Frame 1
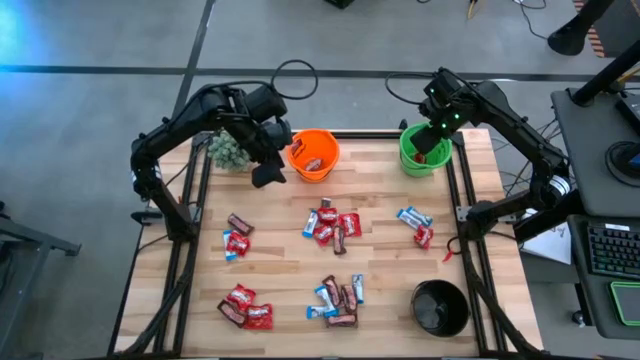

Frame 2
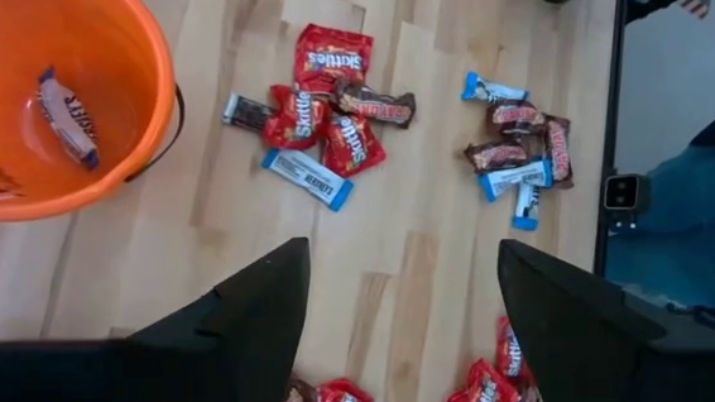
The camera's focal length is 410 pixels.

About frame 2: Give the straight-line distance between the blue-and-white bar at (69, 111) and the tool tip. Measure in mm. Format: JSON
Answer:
{"estimate_mm": 352}
